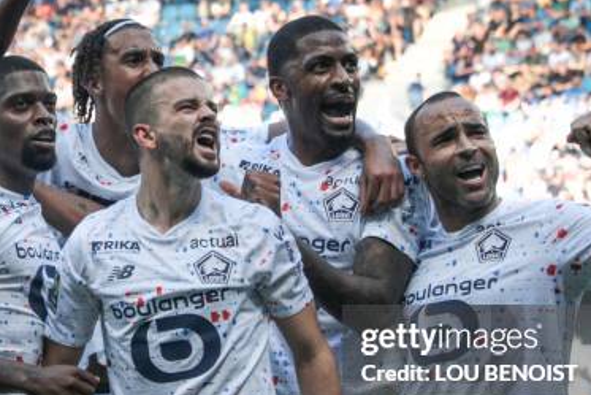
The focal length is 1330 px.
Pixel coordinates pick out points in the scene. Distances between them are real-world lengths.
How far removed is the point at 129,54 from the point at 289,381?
4.96ft

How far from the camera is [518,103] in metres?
18.2

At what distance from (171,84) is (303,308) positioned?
2.81ft

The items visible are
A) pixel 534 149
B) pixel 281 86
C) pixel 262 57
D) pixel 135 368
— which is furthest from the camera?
pixel 262 57

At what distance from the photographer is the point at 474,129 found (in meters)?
4.60

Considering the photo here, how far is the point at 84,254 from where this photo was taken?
4.20 meters

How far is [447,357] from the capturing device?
171 inches

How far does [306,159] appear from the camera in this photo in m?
5.00

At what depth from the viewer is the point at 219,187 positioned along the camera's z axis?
15.8 feet

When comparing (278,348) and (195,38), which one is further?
(195,38)

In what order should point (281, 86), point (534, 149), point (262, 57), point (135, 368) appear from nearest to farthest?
1. point (135, 368)
2. point (281, 86)
3. point (534, 149)
4. point (262, 57)

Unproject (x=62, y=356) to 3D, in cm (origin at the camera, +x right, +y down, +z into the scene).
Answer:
(-75, 51, 427)

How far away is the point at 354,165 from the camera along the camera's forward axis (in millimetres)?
4922

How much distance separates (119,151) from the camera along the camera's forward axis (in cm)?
526

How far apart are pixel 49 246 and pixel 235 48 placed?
16029mm

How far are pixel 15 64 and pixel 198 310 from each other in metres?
1.44

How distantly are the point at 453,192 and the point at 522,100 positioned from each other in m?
14.1

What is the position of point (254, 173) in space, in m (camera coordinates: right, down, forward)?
(-0.15, -0.08, 4.74)

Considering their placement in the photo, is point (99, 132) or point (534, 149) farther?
point (534, 149)

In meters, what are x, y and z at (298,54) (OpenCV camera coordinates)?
(0.01, -0.53, 4.97)

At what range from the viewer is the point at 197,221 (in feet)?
13.9

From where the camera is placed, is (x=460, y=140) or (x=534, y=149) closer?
(x=460, y=140)

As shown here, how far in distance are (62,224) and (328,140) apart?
3.36ft
